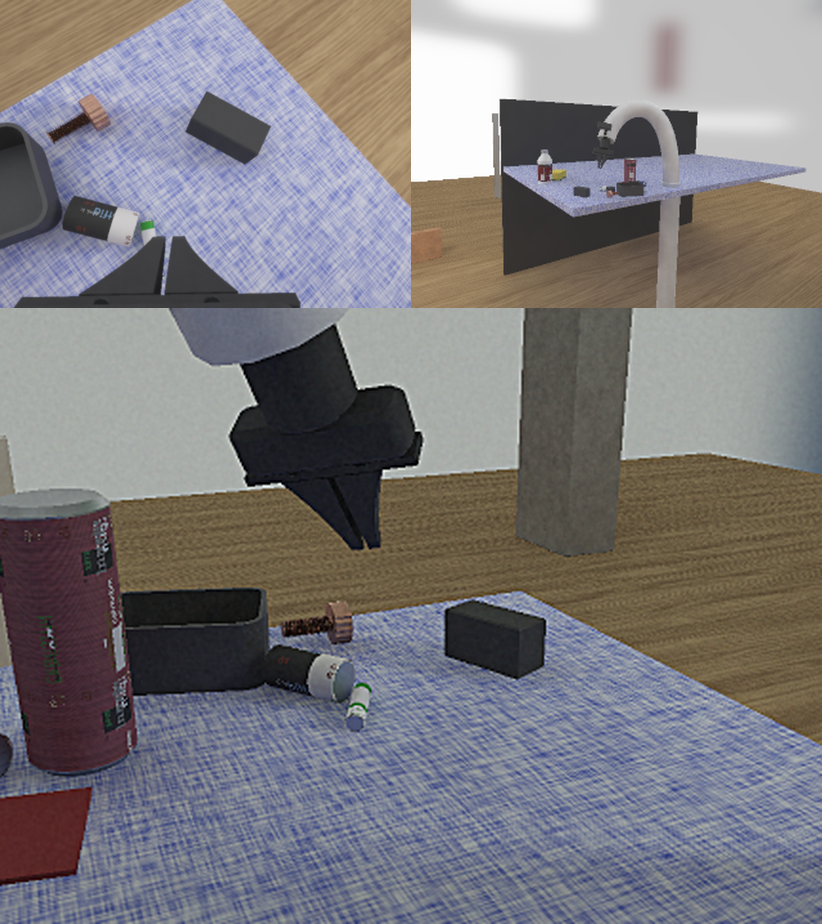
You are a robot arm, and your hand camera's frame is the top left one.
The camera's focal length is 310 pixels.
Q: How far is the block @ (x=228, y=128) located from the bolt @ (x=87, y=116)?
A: 0.111 metres
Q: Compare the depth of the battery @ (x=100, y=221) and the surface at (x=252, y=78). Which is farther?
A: the surface at (x=252, y=78)
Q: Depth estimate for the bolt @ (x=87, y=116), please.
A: 0.243 metres
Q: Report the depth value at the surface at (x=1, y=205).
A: 0.228 metres
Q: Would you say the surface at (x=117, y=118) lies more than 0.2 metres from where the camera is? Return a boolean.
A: true
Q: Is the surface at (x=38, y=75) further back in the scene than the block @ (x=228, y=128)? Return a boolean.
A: true
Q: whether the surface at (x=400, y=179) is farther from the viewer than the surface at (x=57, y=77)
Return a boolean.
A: true
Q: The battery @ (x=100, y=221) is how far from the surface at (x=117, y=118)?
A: 0.093 metres
